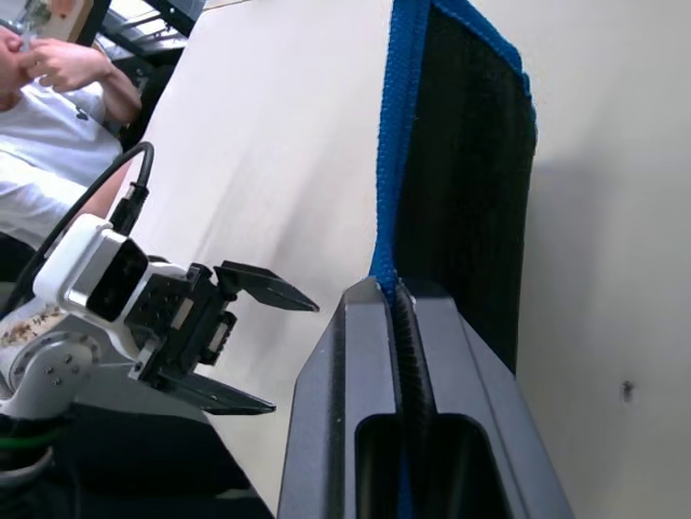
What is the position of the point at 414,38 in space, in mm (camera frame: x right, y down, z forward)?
(17, -54, 103)

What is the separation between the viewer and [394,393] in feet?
0.199

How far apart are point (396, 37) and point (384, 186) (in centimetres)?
3.7

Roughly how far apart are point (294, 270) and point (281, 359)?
66mm

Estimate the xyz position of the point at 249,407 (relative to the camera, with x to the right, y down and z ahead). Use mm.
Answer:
(-51, 80, 222)

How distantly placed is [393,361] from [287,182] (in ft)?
1.043

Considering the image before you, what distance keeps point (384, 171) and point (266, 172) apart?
0.313m

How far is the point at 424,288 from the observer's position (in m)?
0.082

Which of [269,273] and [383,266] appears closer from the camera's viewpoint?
[383,266]

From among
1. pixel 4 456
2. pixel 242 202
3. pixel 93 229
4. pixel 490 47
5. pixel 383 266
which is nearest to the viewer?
pixel 383 266

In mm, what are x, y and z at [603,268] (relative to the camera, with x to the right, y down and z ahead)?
(106, 5, 174)

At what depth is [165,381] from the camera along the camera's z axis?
242mm

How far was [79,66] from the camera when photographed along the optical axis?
0.875m

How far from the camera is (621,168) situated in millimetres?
185

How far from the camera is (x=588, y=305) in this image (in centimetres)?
17.3

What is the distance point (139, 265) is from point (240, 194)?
0.640ft

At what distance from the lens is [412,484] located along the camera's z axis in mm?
65

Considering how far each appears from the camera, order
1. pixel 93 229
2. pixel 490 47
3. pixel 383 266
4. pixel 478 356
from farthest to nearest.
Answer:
pixel 93 229 > pixel 490 47 > pixel 383 266 > pixel 478 356

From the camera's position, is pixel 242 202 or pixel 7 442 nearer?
pixel 7 442

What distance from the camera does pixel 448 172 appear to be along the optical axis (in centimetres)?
11.9

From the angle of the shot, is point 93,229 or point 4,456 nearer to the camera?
point 93,229

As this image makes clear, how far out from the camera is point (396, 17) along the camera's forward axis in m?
0.102

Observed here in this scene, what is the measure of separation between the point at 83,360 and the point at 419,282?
28.5 cm
